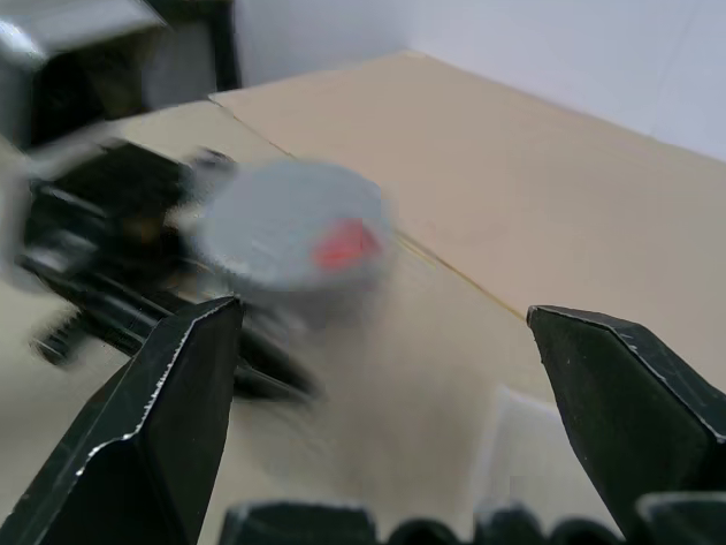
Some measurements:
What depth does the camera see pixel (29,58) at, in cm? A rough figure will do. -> Close to 11 cm.
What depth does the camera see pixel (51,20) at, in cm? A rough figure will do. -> Close to 12 cm.
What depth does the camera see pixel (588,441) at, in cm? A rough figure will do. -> Close to 8 cm.
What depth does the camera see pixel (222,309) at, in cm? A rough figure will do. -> Close to 9 cm.
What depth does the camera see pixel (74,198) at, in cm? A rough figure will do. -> Close to 14 cm.
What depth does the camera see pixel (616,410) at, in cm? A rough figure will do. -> Close to 7 cm.
